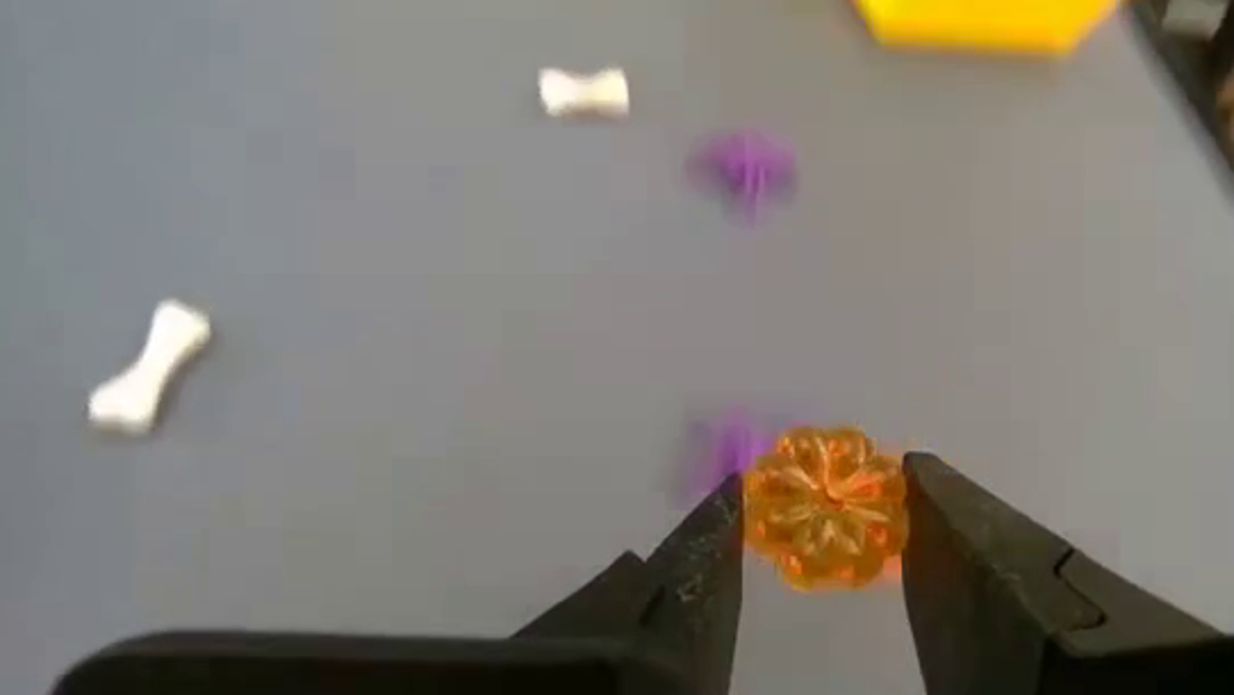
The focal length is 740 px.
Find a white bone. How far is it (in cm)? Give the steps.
Pixel: (124, 402)
Endpoints: (109, 429), (188, 309)
Size in the image = sqrt((188 - 109)^2 + (429 - 309)^2) = 144 px
Real size: about 2.8 cm
Distance from the camera = focal length * real size / size in the image = 740 * 2.8 / 144 = 14.4 cm
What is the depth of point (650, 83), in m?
0.231
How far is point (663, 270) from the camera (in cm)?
18.8
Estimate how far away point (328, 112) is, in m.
0.194
